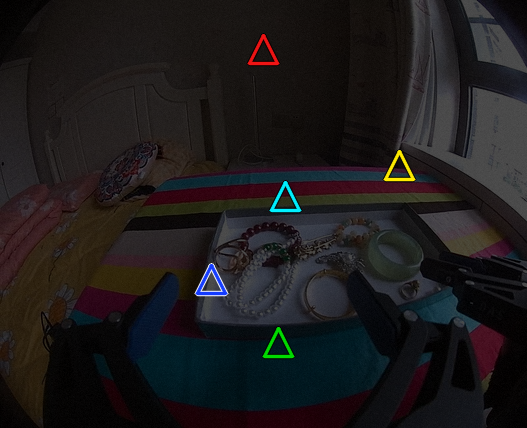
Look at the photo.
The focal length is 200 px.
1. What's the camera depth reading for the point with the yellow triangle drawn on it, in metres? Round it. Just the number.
0.67
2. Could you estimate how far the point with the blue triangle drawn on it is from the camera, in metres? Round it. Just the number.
0.19
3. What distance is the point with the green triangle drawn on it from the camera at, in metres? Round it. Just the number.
0.15
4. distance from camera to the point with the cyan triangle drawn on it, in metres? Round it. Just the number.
0.38
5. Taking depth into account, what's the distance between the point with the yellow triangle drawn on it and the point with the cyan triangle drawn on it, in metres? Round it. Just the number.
0.61
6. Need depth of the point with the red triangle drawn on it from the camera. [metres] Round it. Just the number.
0.82
